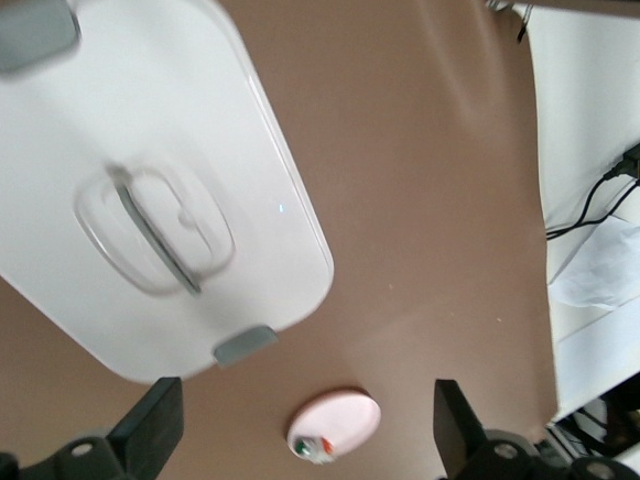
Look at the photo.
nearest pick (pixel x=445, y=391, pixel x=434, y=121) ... Pixel x=445, y=391
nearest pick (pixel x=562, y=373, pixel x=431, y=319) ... Pixel x=431, y=319
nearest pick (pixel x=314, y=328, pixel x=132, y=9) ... Pixel x=132, y=9
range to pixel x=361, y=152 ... 53.3 cm
